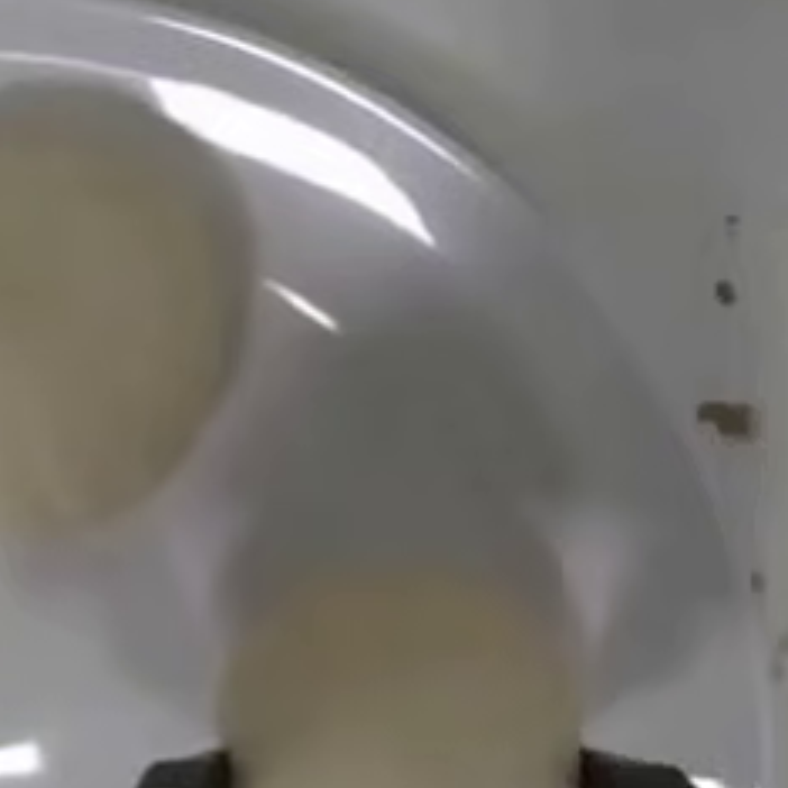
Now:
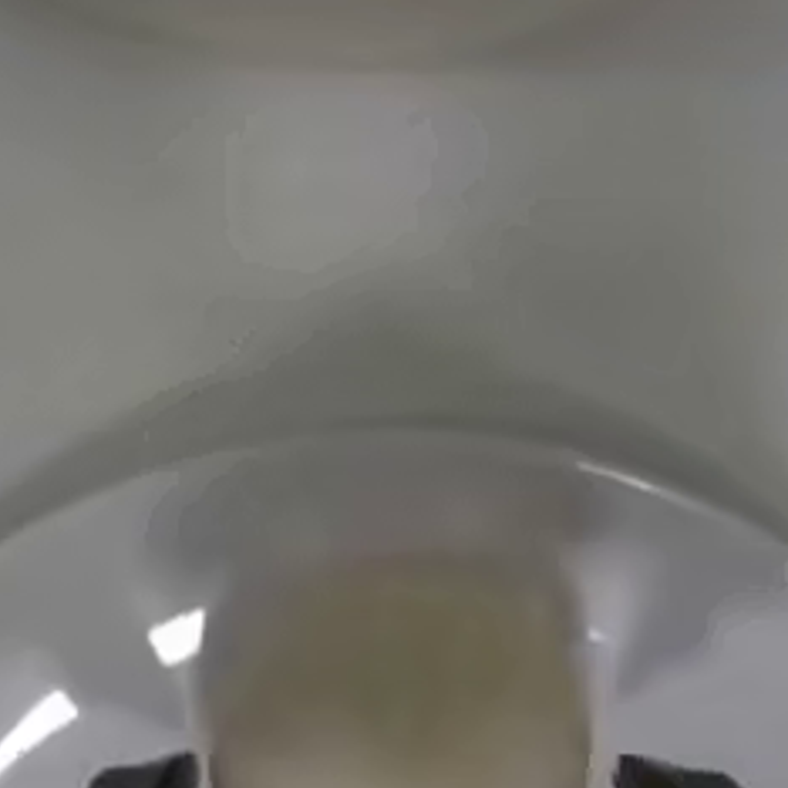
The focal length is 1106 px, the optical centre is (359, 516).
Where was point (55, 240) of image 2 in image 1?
out of view
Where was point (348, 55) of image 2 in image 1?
out of view
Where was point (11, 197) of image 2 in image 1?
out of view
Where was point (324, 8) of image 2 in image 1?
out of view
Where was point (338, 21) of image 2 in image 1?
out of view
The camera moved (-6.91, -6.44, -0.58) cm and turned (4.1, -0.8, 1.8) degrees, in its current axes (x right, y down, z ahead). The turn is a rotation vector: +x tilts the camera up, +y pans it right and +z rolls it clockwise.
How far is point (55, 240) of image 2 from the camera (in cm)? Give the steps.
Match in image 1: out of view, so can't triangulate
Depth by eye ≈ 25.0 cm
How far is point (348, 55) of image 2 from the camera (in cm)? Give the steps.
Match in image 1: out of view, so can't triangulate
Depth by eye ≈ 25.9 cm
